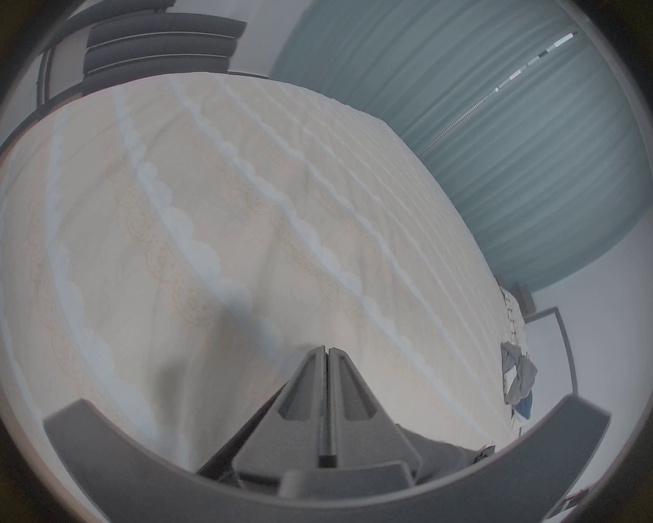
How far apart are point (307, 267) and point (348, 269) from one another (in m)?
0.042

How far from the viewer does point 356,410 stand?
0.162ft

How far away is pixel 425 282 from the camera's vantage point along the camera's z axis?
0.234 metres

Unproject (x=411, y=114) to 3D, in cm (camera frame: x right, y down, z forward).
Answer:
(62.3, -106.2, 96.4)

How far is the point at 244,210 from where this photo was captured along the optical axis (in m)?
0.120

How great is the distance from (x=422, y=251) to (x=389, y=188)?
0.134 meters

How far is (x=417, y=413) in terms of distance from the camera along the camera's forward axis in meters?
0.128

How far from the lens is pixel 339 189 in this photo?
0.206 metres

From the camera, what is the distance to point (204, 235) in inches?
3.80

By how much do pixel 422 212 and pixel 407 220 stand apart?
127 millimetres

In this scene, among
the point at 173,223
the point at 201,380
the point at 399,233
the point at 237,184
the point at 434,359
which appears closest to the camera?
the point at 201,380

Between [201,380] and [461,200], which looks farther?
[461,200]

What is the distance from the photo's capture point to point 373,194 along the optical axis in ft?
0.838

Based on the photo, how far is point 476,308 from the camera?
1.203 feet

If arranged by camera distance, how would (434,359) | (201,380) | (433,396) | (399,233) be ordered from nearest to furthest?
(201,380), (433,396), (434,359), (399,233)

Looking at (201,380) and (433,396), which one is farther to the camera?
(433,396)

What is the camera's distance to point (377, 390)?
11.8cm

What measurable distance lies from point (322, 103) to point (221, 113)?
0.345 meters

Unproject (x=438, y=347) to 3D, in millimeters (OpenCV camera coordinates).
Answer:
(146, 112, 191)

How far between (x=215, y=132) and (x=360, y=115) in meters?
0.656

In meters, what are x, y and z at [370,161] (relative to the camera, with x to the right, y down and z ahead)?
(0.092, -0.204, 0.326)

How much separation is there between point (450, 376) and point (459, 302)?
0.557 feet
